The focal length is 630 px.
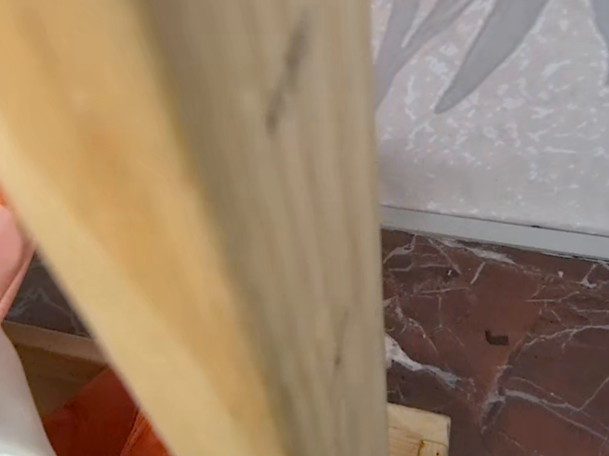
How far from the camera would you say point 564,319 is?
1.510 ft

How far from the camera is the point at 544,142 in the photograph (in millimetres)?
468

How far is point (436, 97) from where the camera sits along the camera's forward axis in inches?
18.22

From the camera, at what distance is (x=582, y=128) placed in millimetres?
449

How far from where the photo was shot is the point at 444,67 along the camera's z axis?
441mm

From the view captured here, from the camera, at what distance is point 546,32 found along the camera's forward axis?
0.401 metres

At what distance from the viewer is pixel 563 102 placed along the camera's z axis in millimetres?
438

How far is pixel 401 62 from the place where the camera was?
0.449m
